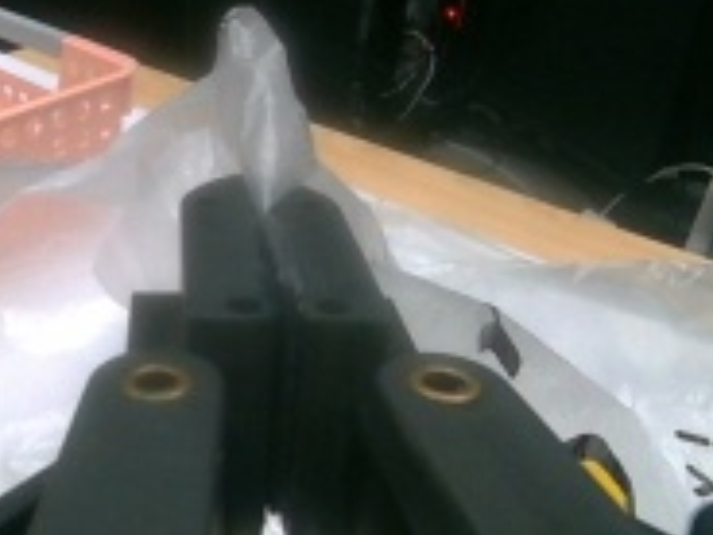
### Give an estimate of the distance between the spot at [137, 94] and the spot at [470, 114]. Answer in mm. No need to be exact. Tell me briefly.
~1490 mm

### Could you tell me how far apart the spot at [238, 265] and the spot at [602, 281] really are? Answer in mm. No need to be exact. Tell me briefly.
Looks like 257 mm.

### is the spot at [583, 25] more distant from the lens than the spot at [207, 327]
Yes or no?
yes

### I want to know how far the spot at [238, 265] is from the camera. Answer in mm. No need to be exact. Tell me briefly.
It's about 92 mm away.

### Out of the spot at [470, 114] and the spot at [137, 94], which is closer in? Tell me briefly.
Looks like the spot at [137, 94].

